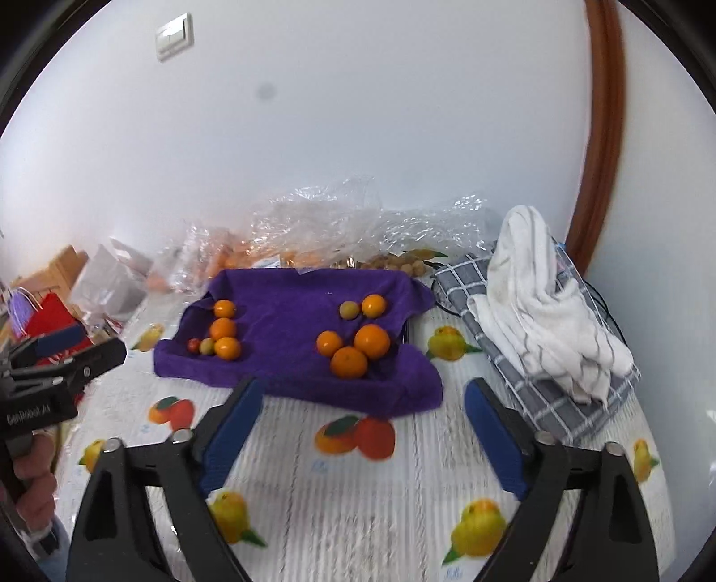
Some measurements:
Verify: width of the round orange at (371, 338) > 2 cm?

yes

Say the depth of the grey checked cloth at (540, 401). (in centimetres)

24.4 cm.

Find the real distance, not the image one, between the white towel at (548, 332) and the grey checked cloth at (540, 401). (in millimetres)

Roughly 79 mm in a straight line.

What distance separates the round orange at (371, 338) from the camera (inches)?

About 12.4 in.

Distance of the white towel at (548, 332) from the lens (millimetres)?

Looks like 265 mm.

